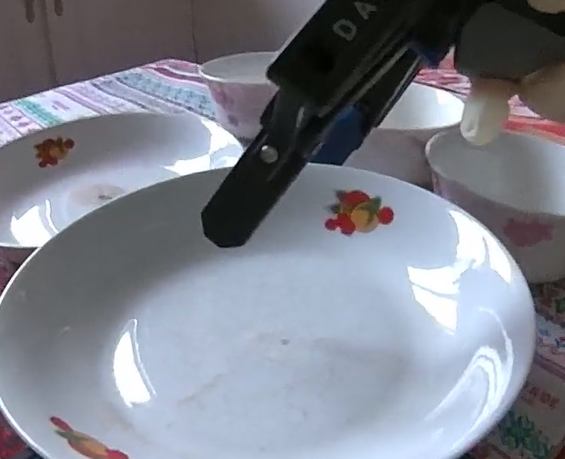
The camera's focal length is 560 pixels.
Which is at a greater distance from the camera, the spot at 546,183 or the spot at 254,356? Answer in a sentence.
In this photo, of the spot at 546,183 and the spot at 254,356, the more distant one is the spot at 546,183.
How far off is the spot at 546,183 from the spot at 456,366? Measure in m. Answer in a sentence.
The straight-line distance between the spot at 456,366 and the spot at 546,183 is 0.193 m.
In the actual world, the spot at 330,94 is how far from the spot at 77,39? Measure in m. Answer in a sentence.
In the real scene, the spot at 330,94 and the spot at 77,39 are separated by 1.127 m, point to point.
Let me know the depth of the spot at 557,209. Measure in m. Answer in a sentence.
The depth of the spot at 557,209 is 0.298 m.
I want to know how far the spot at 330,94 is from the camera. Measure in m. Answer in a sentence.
From the viewpoint of this photo, the spot at 330,94 is 0.143 m away.
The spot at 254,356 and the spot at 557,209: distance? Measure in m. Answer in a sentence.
The spot at 254,356 and the spot at 557,209 sit about 0.215 m from each other.
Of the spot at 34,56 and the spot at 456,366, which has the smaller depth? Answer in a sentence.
Of the spot at 34,56 and the spot at 456,366, the lower depth value goes to the spot at 456,366.
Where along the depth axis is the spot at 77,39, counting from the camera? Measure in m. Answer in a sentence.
The spot at 77,39 lies at roughly 1.101 m from the camera.
